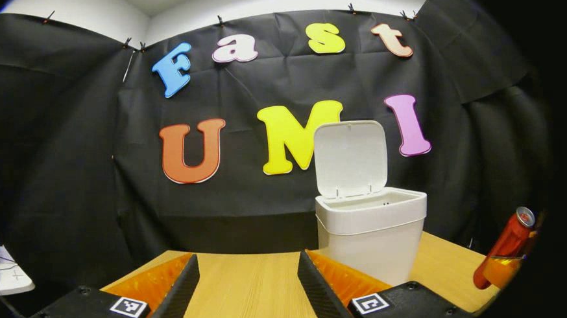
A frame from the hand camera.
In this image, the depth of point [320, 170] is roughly 46.4 cm.
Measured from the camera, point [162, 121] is 75.5 cm away.
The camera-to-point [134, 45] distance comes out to 88.2 cm.
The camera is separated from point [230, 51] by 82.9 cm.
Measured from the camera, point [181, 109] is 76.9 cm away.
